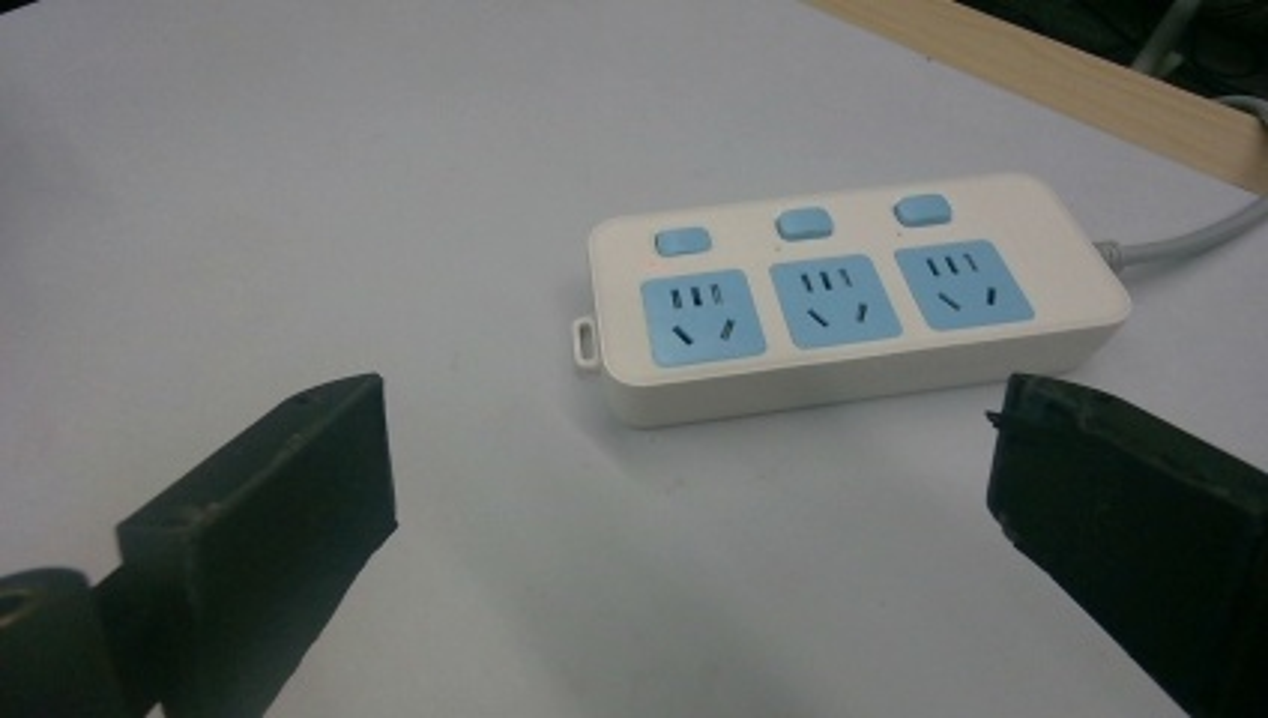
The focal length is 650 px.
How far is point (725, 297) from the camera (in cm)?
20.6
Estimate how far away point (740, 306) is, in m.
0.203
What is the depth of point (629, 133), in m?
0.301
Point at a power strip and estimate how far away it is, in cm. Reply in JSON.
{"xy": [791, 303], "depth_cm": 20.3}
